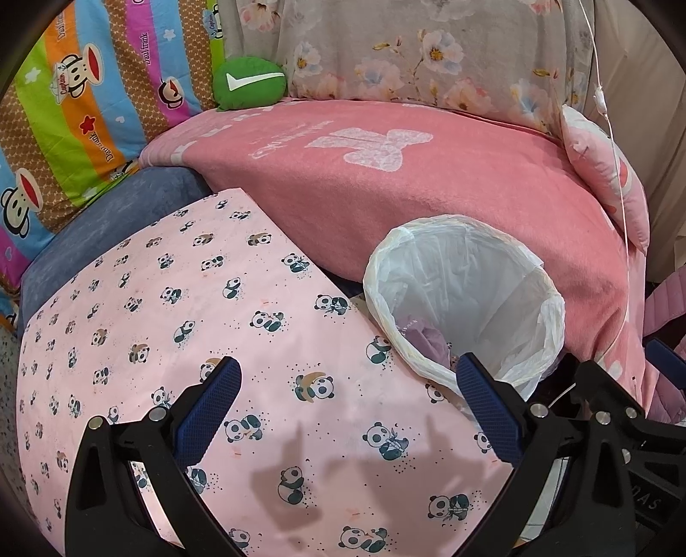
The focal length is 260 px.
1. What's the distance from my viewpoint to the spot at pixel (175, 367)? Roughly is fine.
22 cm
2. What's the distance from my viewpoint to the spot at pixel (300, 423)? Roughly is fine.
19 cm
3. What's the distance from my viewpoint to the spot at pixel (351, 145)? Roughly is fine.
47 cm
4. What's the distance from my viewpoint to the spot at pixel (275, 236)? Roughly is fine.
35 cm
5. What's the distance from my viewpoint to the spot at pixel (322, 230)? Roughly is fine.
49 cm
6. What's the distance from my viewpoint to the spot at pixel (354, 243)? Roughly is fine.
47 cm
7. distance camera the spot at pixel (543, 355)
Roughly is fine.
20 cm
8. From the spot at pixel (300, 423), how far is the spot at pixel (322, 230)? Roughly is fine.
37 cm
